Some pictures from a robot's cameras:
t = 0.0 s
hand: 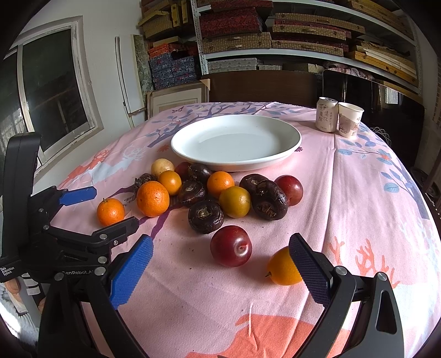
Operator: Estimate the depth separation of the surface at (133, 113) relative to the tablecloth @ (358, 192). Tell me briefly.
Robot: Close to 1143 mm.
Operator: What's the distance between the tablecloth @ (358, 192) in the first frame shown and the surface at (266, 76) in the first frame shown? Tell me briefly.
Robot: Around 1148 mm.
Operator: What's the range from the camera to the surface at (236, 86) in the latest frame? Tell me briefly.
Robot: Depth: 1123 mm.
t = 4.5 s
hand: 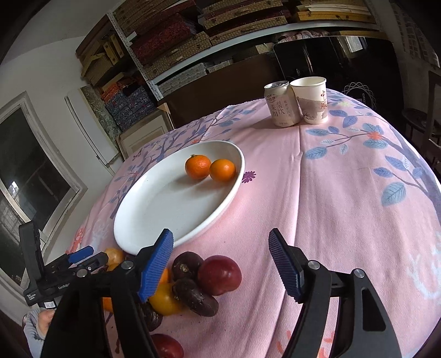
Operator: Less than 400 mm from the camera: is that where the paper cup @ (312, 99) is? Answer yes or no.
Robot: yes
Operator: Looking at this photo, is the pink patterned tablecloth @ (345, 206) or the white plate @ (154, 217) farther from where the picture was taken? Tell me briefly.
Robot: I'd go with the white plate.
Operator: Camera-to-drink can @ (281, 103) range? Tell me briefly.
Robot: 286 mm or so.
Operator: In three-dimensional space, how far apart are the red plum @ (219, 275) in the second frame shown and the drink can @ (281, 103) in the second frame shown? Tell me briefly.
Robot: I get 307 mm.
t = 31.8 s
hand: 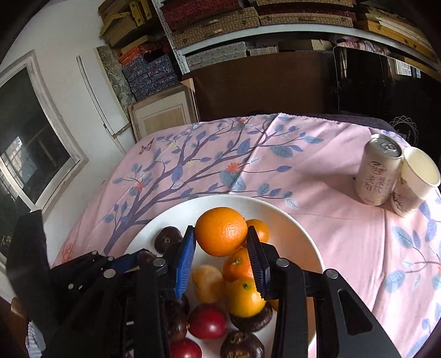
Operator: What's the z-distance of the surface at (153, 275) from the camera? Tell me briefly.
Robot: The camera is 64 mm from the surface at (153, 275).
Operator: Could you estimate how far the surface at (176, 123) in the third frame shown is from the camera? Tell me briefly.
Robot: Somewhere near 1118 mm.
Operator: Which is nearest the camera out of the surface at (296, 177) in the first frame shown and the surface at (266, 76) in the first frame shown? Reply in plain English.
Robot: Going with the surface at (296, 177) in the first frame shown.
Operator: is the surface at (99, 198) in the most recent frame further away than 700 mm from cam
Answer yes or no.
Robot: no
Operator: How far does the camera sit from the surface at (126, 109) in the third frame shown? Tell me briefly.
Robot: It's about 1213 mm away.
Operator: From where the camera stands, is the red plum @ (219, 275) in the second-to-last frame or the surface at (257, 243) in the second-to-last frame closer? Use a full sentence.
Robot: It looks like the red plum @ (219, 275) in the second-to-last frame is nearer.
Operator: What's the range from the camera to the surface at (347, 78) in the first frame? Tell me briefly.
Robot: Depth: 697 mm.
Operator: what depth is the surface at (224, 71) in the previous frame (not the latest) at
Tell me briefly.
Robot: 930 mm or so.
